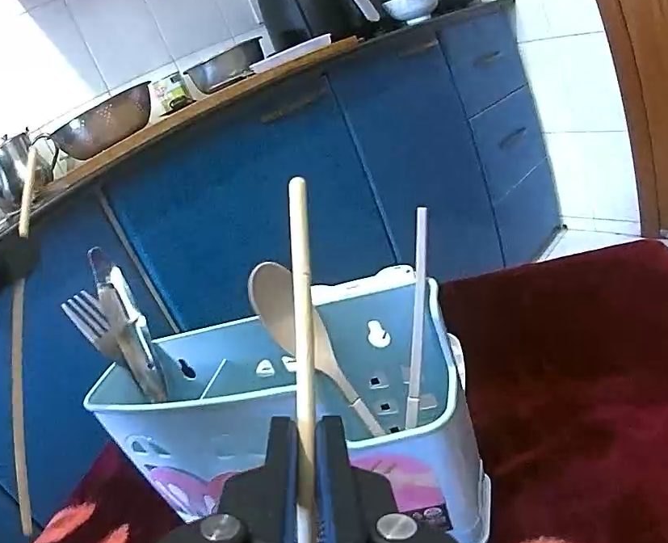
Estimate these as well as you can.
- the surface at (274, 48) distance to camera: 122.3 cm
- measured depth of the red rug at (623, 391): 28.5 cm
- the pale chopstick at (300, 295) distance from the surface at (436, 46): 112.1 cm
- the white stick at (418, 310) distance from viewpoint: 22.2 cm
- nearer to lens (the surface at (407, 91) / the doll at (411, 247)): not visible
